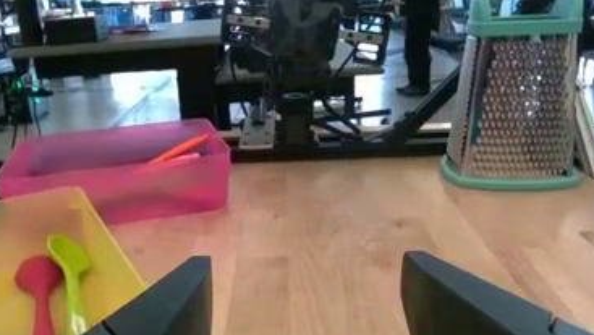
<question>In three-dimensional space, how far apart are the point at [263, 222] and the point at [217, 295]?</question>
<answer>around 142 mm</answer>
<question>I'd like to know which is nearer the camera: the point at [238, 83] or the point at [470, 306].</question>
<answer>the point at [470, 306]</answer>
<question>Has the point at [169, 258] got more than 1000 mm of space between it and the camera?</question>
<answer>no</answer>
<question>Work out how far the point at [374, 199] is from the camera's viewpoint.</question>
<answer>around 616 mm</answer>
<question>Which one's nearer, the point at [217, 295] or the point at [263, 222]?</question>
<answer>the point at [217, 295]</answer>
